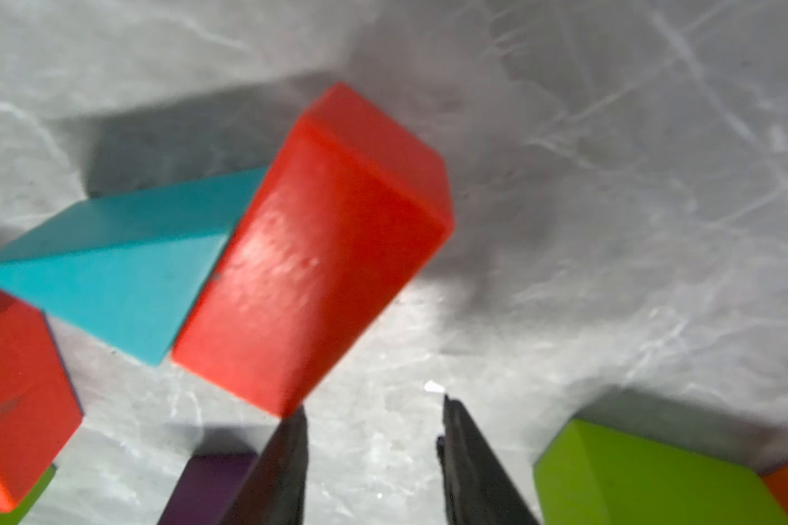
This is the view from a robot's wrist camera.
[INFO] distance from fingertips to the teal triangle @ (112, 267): 0.07 metres
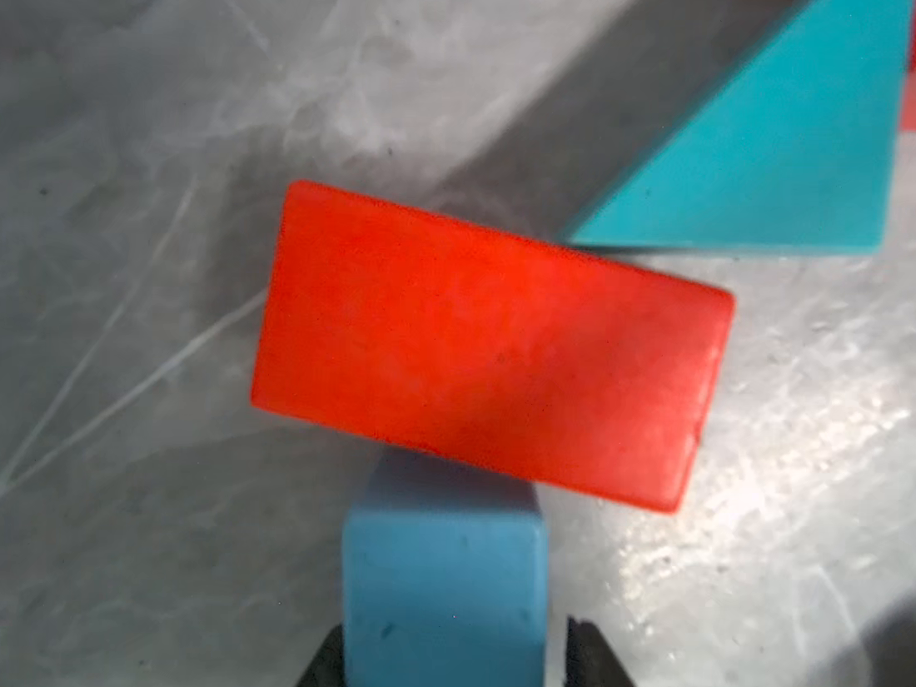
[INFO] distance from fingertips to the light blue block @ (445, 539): 0.03 metres
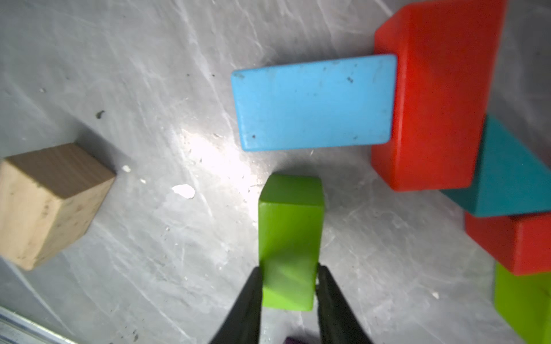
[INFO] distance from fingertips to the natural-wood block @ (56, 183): 0.12 metres
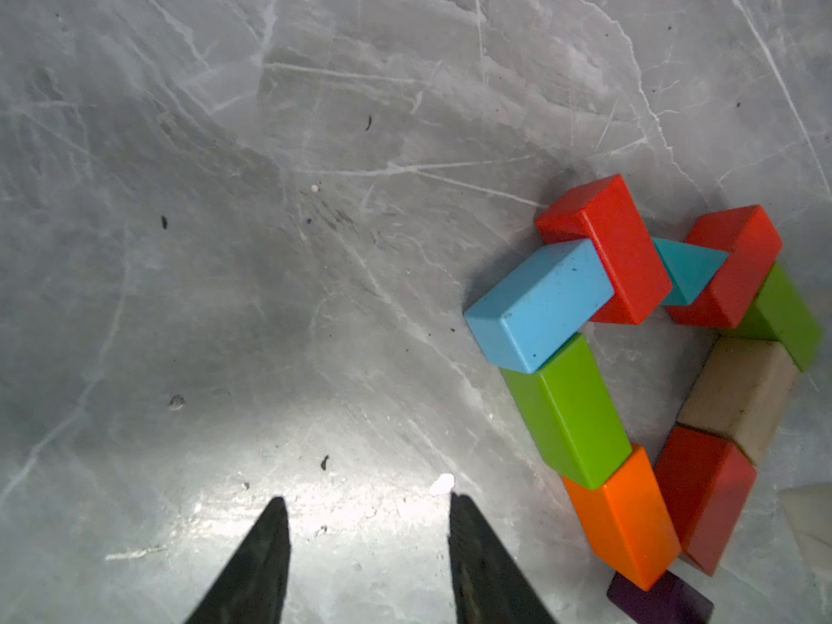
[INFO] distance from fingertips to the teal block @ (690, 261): 0.19 metres
